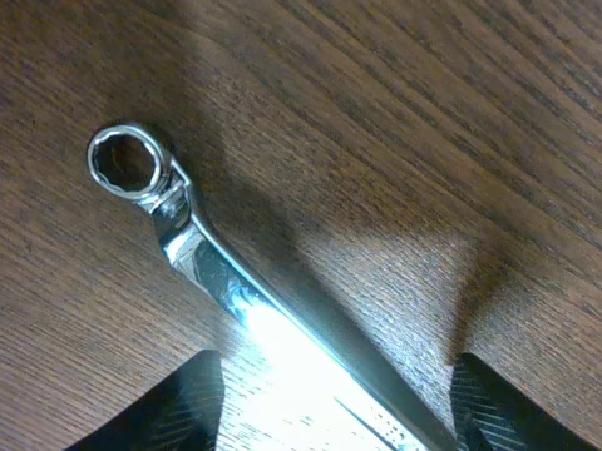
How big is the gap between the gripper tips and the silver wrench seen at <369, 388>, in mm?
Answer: 9 millimetres
